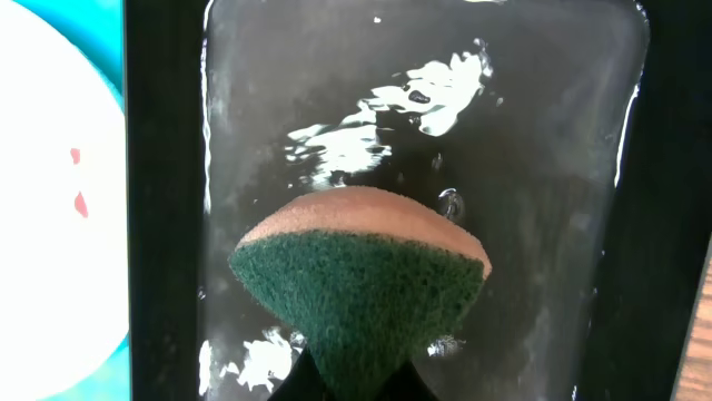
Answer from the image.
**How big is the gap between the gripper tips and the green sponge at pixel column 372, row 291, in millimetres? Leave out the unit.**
30

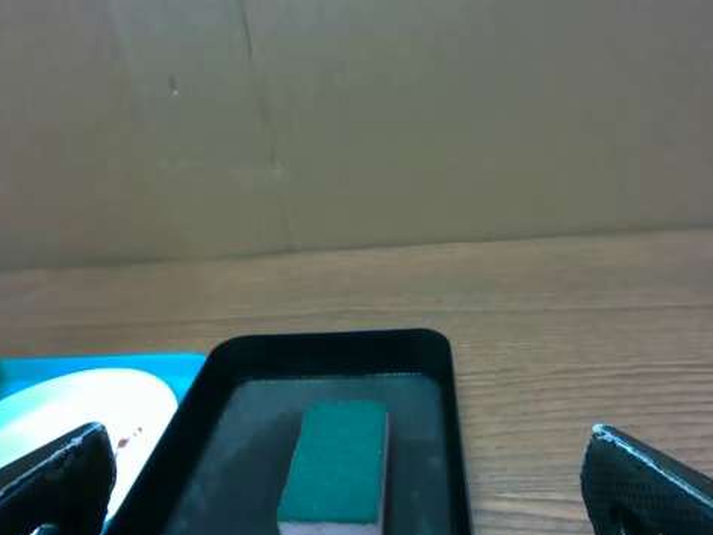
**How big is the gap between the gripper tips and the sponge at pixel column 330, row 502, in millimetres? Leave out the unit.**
190

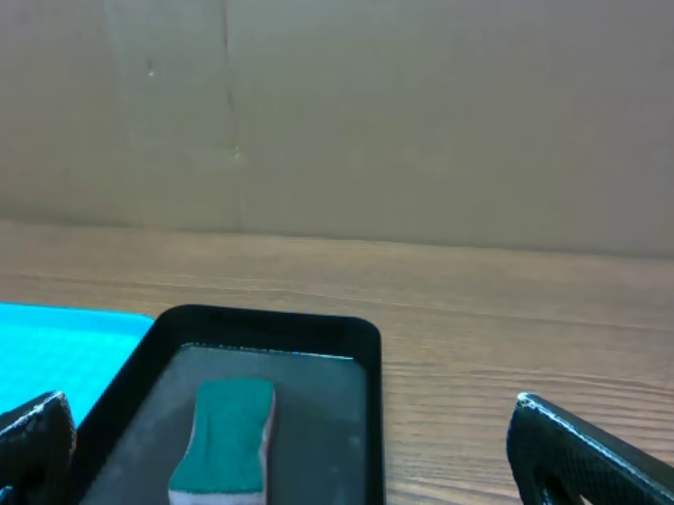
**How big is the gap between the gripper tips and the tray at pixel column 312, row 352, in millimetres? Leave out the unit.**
308

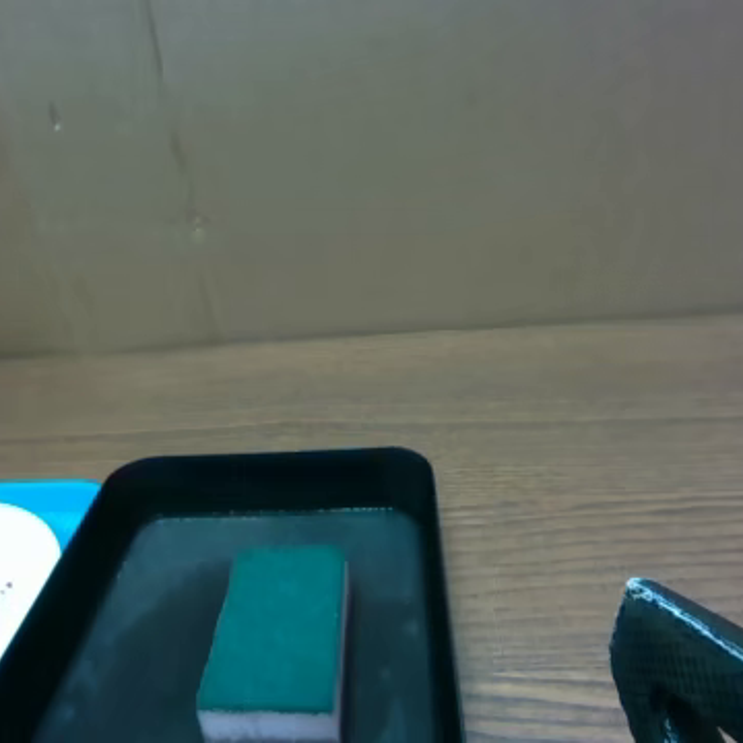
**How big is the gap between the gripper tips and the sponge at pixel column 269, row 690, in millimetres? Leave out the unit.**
189

